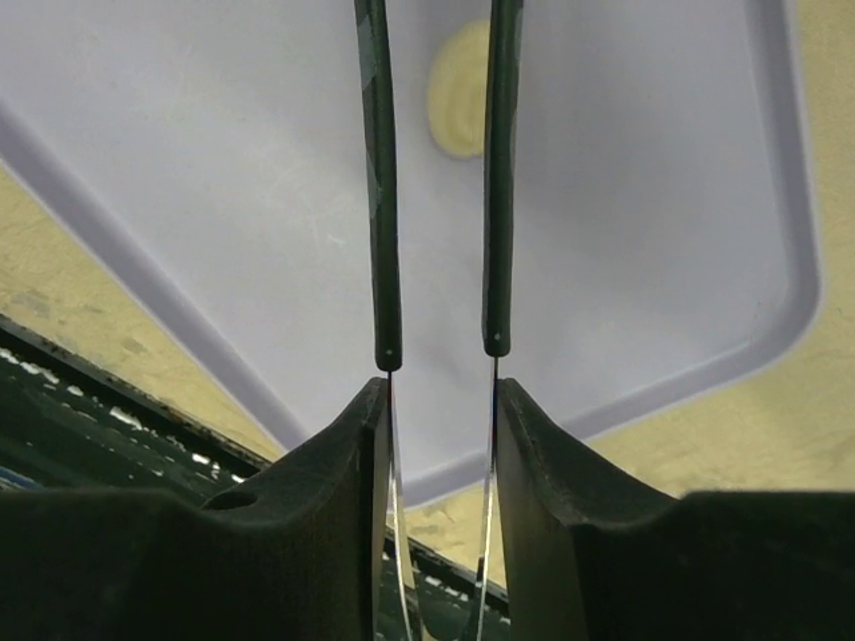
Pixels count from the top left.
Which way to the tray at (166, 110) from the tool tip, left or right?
left
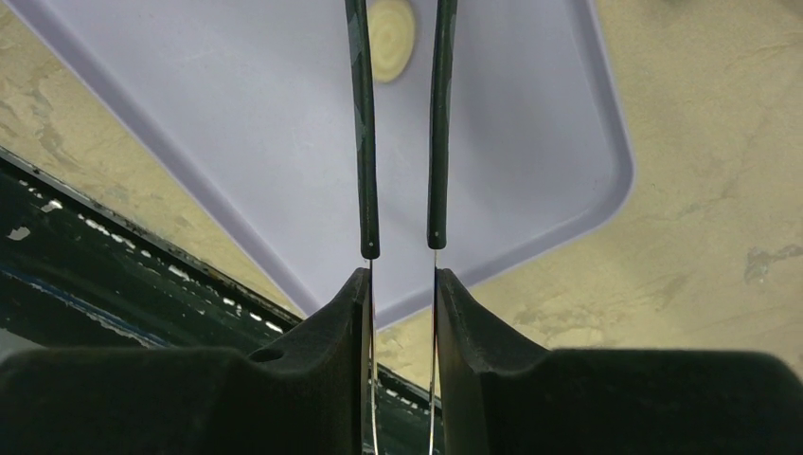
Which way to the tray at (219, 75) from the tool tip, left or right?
left
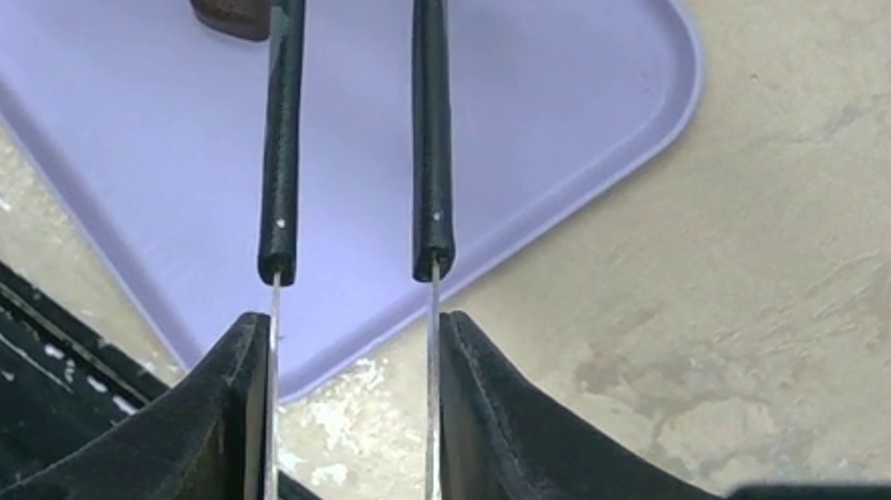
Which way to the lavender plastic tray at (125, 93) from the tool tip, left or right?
left
